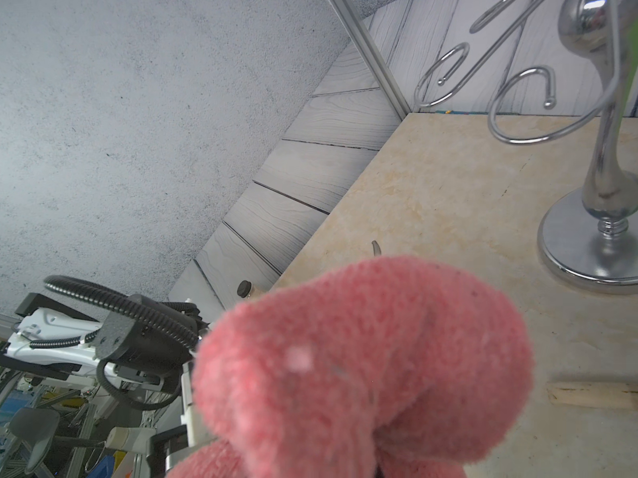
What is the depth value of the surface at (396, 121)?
31.4 in
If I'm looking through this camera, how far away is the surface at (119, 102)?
21.7 in
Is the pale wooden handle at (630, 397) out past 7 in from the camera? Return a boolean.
true
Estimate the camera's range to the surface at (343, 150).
30.0 in
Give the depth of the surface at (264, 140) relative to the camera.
26.9 in
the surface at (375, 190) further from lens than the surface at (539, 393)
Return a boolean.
true
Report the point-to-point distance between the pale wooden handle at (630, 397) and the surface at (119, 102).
33.3 in
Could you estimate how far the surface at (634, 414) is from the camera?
9.4 in
